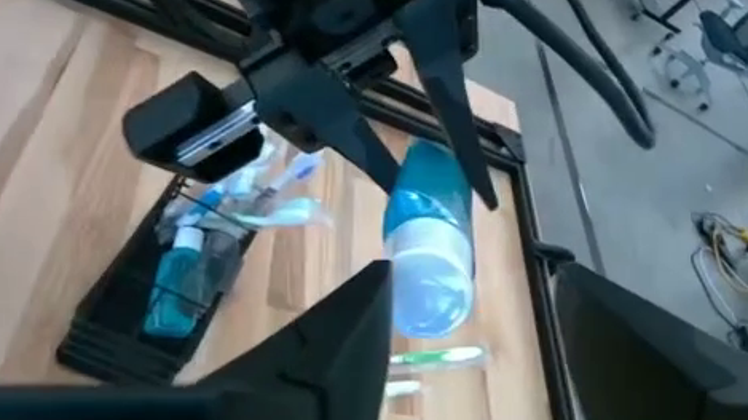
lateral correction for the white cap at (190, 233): left
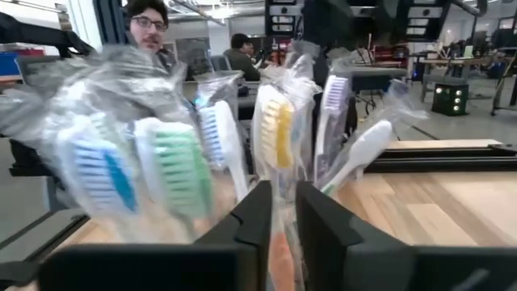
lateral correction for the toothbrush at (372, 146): right
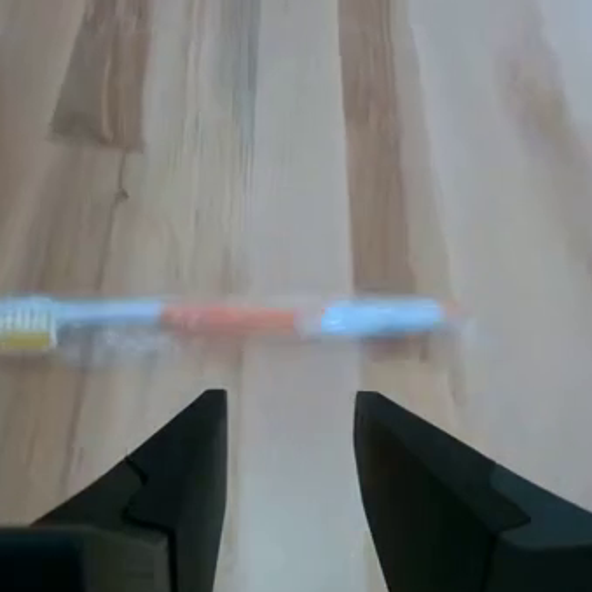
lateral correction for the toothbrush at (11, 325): left
